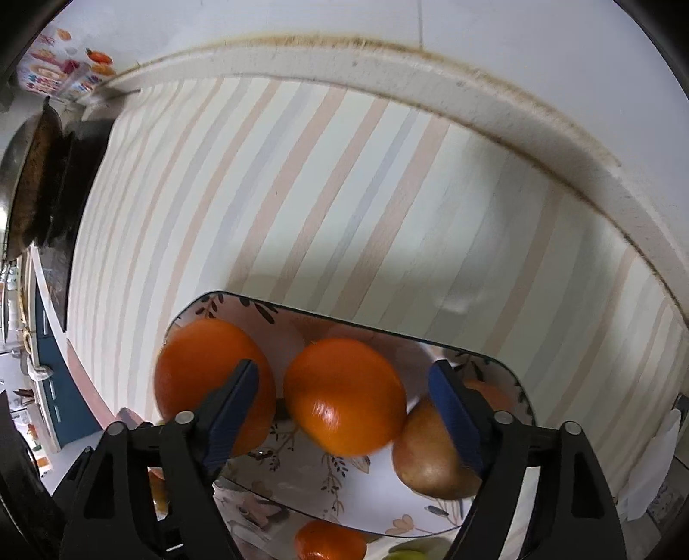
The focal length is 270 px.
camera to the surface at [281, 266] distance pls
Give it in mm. 175 mm
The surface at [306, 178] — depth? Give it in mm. 169 mm
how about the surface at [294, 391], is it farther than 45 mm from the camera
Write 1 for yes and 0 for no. 1
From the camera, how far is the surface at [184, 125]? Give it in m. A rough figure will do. 0.20 m
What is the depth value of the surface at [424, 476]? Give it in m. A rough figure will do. 0.09 m
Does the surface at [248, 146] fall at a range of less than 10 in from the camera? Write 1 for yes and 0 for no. 1
